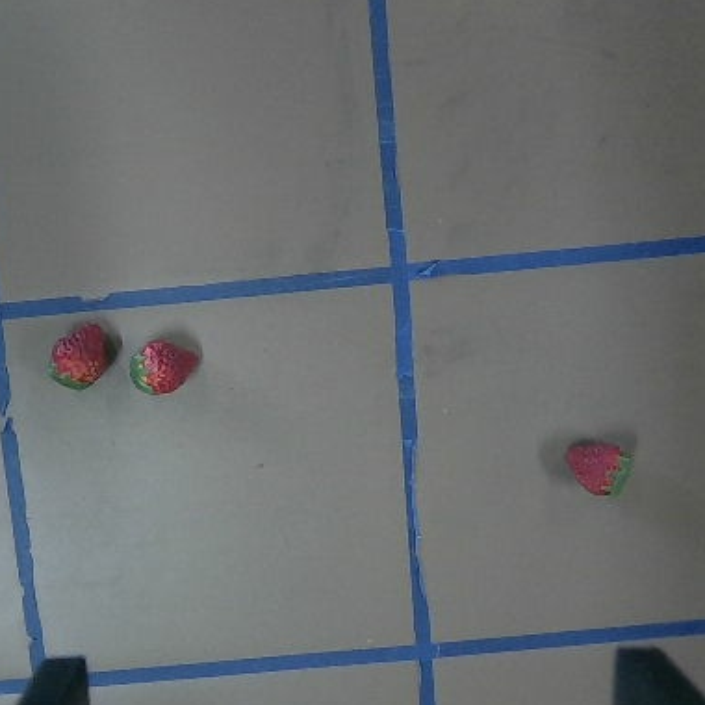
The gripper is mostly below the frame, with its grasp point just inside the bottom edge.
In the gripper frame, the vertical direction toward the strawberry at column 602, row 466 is down.
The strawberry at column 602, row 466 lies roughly 38.0 cm from the fingertips.
